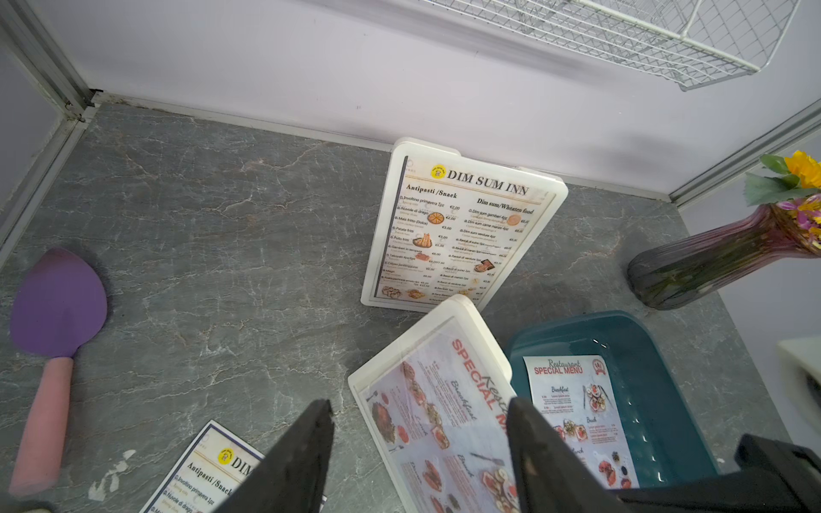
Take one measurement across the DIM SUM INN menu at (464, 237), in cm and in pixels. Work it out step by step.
Physical span ~ 16.5 cm
Edges: (378, 219), (525, 251)
Span in pixels = sqrt((525 - 378)**2 + (251 - 219)**2) = 150 px
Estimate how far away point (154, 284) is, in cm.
33.1
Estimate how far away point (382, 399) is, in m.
0.293
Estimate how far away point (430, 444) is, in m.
0.253
